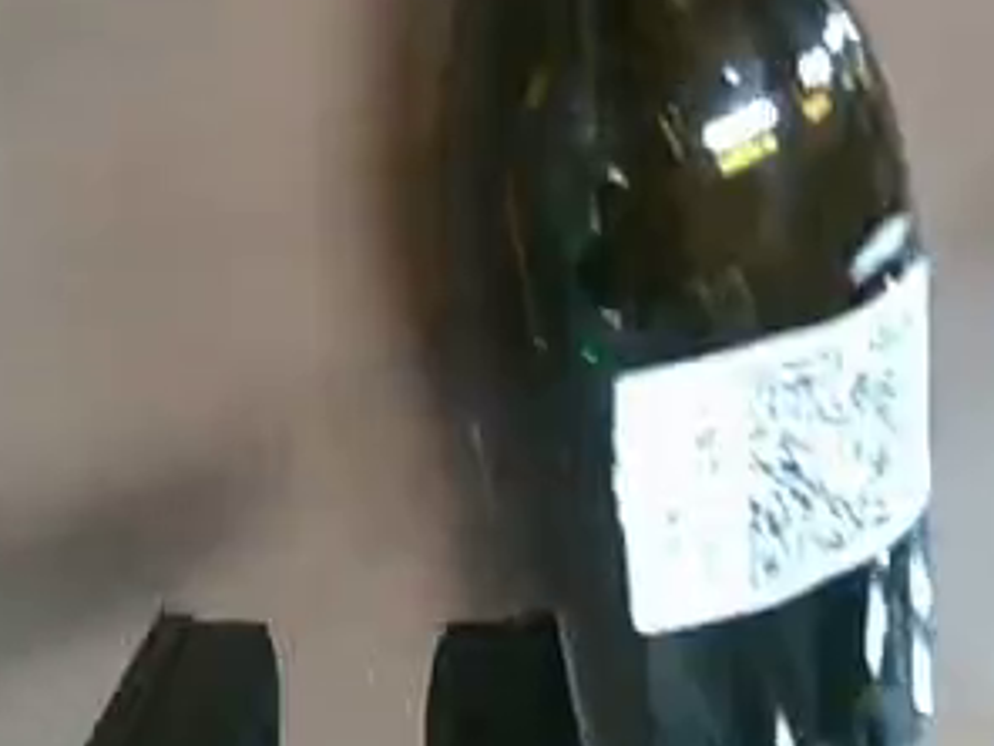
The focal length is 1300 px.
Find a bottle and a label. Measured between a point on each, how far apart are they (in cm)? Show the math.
Bottle: at (683, 189), depth ≈ 20.3 cm
Label: at (774, 438), depth ≈ 21.3 cm
Difference across the image ≈ 4.3 cm
Depth difference = 21.3 - 20.3 = 1.0 cm
Straight-line distance = sqrt(difference across the image^2 + depth difference^2) = sqrt(4.3^2 + 1.0^2) = 4.4 cm
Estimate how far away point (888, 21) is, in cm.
33.9
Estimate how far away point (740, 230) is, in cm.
20.4
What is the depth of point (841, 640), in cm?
23.8
